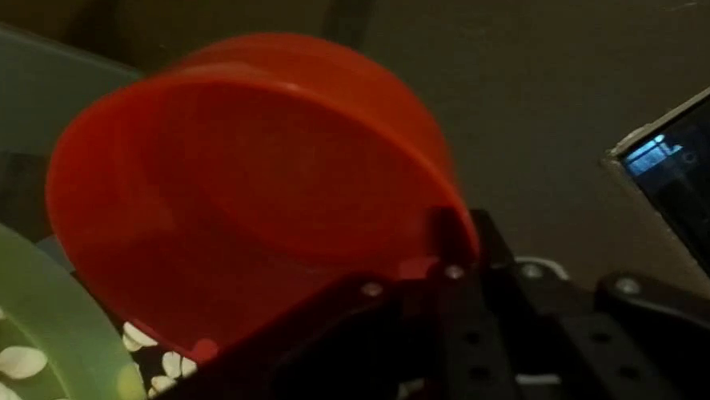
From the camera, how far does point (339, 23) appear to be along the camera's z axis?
586mm

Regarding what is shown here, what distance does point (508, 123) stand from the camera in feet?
1.725

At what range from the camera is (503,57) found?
526 mm

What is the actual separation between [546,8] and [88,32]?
536mm

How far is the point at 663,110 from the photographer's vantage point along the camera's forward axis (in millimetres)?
481

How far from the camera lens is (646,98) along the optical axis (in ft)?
1.591

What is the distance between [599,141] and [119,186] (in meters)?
0.426

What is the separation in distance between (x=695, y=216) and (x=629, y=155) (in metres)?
0.070

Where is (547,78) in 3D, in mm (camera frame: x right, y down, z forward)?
(169, -107, 512)

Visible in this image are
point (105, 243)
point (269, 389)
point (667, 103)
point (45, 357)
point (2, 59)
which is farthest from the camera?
point (667, 103)

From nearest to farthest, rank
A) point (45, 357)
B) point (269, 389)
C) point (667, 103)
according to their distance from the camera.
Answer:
point (269, 389) → point (45, 357) → point (667, 103)

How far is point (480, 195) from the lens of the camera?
0.538 meters

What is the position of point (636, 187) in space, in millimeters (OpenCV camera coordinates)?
(236, -10, 492)

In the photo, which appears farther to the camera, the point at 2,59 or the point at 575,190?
the point at 575,190

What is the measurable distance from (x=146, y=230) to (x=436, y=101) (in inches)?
15.66

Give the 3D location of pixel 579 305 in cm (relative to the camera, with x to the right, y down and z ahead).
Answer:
(4.3, 2.0, 11.3)

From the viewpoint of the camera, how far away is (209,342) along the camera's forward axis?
0.645 ft

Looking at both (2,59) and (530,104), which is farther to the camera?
(530,104)

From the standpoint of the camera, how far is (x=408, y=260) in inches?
8.17

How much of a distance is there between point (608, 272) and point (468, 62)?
22.1 centimetres

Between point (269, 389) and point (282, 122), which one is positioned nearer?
point (269, 389)

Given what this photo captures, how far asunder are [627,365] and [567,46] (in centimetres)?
46.5

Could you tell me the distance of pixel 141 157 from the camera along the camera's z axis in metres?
0.186
